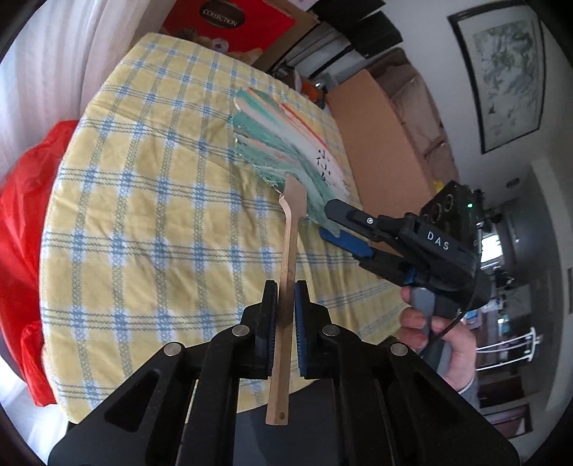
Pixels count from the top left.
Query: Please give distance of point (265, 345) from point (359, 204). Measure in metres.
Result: My estimate is 0.304 m.
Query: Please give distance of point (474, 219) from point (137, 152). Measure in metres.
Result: My estimate is 0.297 m.
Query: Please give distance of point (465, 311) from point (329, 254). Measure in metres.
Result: My estimate is 0.159 m.
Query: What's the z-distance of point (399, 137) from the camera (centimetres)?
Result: 29.3 cm from the camera.
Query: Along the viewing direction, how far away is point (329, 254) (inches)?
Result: 9.5 in.
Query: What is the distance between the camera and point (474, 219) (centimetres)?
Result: 15.5 cm from the camera.
